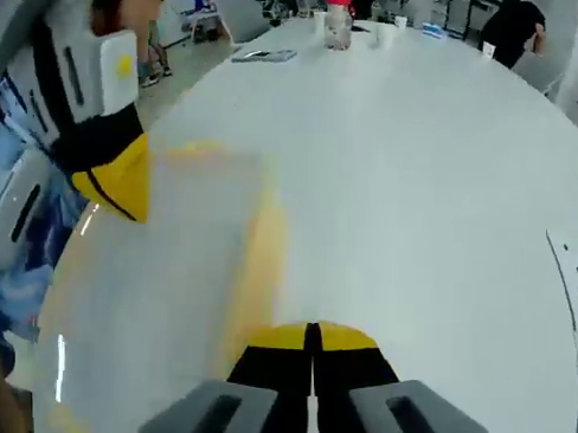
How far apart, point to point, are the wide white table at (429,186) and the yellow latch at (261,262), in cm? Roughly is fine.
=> 19
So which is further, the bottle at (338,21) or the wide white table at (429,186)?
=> bottle
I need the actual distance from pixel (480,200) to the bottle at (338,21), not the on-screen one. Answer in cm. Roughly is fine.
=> 58
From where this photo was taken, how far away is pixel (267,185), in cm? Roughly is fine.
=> 26
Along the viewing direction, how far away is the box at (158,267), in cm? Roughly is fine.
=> 21
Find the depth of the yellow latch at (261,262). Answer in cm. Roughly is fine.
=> 20
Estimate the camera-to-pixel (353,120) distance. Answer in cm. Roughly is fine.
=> 33
